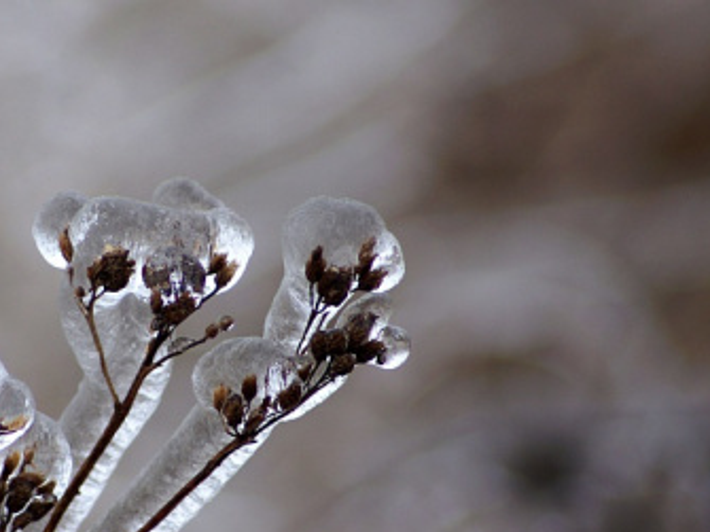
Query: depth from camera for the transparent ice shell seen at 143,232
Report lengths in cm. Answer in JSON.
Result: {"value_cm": 20.4}
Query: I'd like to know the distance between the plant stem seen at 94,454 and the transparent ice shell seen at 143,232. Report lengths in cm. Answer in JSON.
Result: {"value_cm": 2.7}
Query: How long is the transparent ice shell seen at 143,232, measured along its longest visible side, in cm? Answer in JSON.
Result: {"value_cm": 2.5}
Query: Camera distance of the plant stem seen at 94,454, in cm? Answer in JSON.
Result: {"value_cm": 21.0}
